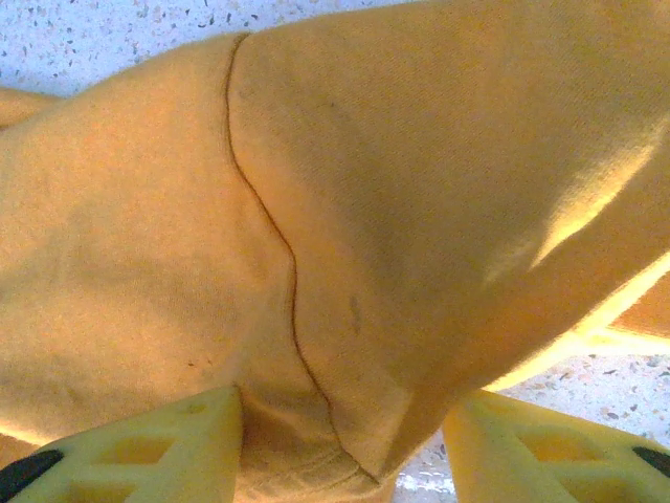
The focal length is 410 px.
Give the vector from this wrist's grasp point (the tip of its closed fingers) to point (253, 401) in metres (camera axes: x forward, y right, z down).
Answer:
(0.000, -0.020, -0.001)

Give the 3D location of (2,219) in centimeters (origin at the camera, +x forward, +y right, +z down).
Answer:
(12.9, -10.7, -1.2)

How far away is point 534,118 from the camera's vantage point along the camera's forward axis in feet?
0.28

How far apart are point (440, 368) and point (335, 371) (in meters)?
0.02

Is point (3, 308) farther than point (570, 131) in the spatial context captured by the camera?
Yes

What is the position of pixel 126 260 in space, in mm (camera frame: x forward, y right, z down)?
(115, -59, 1)

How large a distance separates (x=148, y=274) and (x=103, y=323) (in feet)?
0.06

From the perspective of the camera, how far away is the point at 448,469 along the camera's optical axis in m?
0.12

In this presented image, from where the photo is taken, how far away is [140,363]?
11.0cm

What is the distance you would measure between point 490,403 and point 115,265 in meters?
0.10

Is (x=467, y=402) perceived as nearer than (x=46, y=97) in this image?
Yes

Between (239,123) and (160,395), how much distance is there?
73mm

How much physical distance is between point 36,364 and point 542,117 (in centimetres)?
14.8

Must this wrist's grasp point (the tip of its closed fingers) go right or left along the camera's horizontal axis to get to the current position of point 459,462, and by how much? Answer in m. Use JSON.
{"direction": "right", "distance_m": 0.024}

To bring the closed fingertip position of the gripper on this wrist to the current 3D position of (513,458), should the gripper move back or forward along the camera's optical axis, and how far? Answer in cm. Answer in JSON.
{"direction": "back", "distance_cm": 3.2}

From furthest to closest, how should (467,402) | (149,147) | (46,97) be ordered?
(46,97) > (149,147) > (467,402)

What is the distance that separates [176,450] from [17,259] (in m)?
0.10

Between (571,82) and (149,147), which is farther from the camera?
(149,147)

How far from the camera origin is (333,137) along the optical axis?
92 millimetres

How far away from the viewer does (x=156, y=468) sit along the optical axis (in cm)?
6.0

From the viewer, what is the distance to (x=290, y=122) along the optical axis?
0.09 m

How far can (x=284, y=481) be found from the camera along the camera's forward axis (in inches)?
3.65

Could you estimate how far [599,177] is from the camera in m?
0.08

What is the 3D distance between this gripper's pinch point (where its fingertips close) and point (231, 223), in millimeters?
52

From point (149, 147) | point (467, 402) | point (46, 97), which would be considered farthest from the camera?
point (46, 97)

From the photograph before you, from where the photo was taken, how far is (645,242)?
8.1 cm

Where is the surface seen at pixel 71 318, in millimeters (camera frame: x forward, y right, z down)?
(116, -76, 18)
